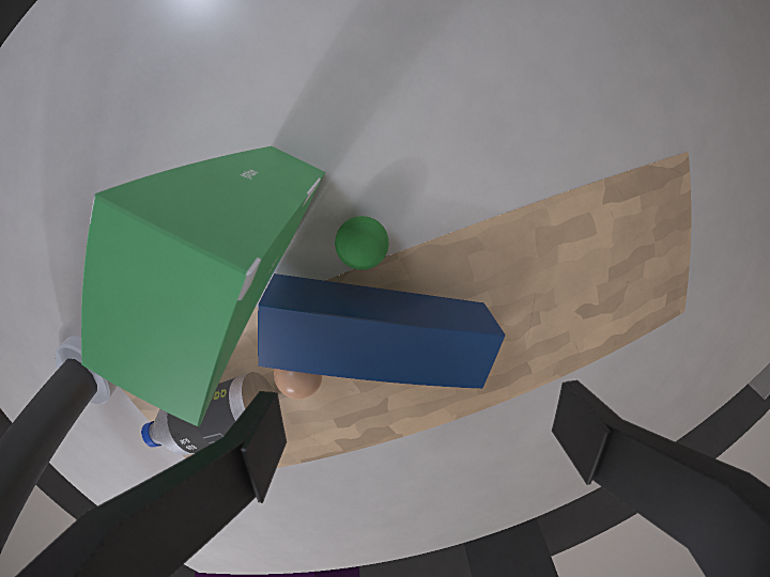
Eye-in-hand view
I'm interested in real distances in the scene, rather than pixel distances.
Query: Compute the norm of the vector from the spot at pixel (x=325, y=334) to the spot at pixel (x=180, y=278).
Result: ~17.5 cm
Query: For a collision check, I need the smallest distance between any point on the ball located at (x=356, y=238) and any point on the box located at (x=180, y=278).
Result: ~2.8 cm
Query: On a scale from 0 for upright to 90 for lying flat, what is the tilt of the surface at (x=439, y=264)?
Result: ~90°
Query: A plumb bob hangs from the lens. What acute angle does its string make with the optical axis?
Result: ~26°
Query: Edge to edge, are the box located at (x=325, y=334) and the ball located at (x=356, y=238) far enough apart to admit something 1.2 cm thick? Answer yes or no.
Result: yes
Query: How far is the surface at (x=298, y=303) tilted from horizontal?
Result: ~90°
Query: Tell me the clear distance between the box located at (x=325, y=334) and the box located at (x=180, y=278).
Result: ~3.1 cm
